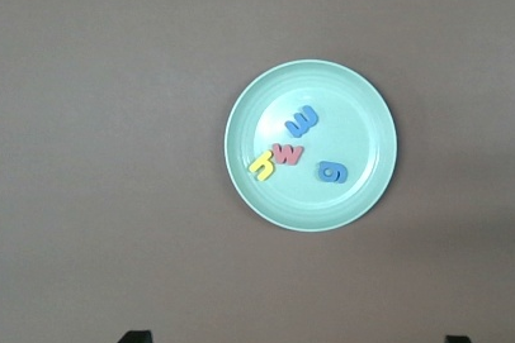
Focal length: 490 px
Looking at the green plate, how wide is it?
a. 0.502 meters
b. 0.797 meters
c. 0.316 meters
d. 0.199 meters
d. 0.199 meters
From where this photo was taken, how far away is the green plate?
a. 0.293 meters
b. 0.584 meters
b. 0.584 meters
